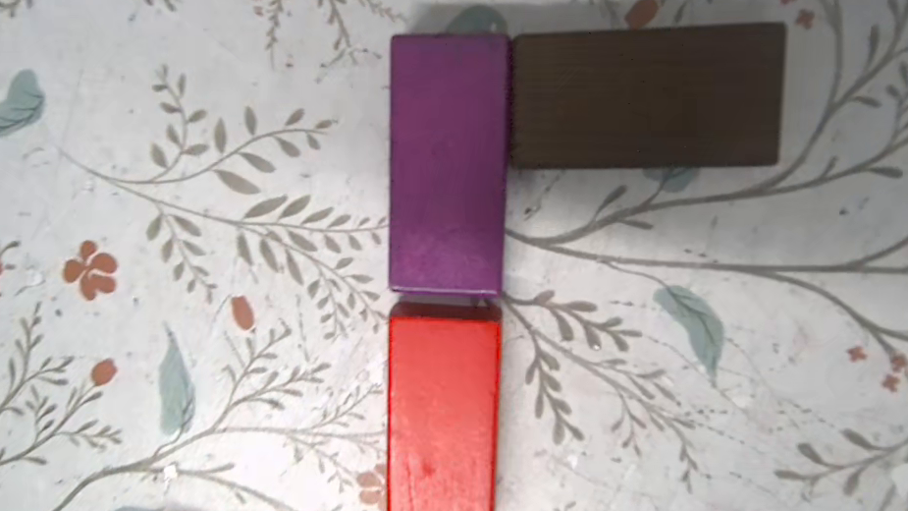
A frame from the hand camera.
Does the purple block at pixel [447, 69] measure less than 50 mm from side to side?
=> Yes.
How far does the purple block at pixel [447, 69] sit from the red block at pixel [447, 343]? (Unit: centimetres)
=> That's roughly 6.3 cm.
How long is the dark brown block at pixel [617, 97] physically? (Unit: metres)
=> 0.060 m, roughly.
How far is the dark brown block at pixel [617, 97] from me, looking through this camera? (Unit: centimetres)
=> Depth: 15.2 cm.
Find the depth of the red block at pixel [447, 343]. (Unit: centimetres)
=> 16.7 cm or so.
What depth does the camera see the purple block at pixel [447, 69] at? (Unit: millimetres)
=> It's 157 mm away.
